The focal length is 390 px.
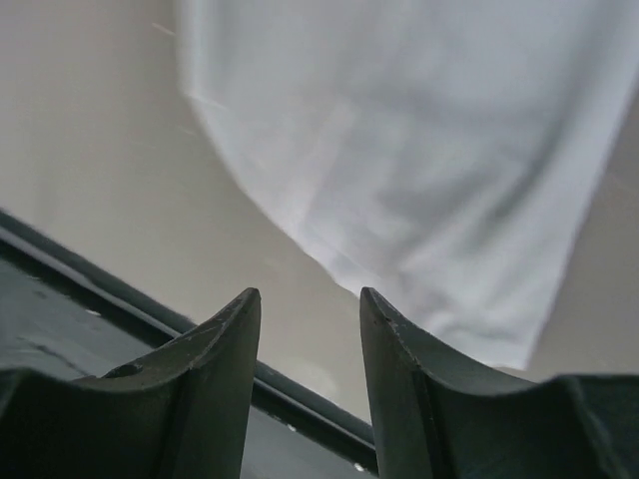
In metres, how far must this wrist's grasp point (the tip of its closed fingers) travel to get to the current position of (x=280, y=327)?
0.077

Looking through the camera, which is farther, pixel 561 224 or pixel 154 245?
pixel 154 245

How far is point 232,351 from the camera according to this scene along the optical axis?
3.74 inches

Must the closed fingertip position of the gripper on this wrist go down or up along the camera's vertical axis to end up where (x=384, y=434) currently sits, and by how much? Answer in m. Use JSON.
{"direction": "down", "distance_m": 0.027}

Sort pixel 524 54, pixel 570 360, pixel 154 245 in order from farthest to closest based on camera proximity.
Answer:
pixel 154 245, pixel 570 360, pixel 524 54

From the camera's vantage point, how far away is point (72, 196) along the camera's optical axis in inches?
8.26

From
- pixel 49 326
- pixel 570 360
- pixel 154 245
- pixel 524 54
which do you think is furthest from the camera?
pixel 49 326

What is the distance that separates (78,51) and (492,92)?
172mm

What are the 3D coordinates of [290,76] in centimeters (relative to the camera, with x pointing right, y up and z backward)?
(-1.1, 6.5, -15.2)

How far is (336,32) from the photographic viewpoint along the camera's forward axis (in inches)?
5.55

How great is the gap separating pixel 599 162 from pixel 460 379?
0.388 ft

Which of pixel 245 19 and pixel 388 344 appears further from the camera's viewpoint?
pixel 245 19

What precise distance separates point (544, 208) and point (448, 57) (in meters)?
0.069

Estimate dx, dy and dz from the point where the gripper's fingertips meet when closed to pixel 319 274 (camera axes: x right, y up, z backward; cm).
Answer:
(0.4, 0.4, -4.5)

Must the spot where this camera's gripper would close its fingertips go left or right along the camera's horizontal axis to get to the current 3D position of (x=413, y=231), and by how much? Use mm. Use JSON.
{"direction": "right", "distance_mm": 45}

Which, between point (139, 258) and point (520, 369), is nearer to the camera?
point (520, 369)

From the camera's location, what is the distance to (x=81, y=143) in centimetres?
19.1

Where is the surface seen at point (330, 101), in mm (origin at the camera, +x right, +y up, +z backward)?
(5, 55, -153)

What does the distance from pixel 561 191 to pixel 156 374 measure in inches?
5.96

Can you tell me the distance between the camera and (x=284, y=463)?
27.7cm

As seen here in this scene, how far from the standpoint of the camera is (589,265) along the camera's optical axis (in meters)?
0.160

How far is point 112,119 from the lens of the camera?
0.181m

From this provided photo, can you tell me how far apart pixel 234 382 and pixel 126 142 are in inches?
5.51

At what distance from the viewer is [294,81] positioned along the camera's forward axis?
0.153 metres

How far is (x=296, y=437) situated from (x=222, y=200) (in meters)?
0.171

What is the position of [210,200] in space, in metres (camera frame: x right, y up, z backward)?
(-0.053, 0.021, -0.189)

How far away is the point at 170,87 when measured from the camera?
0.546 feet
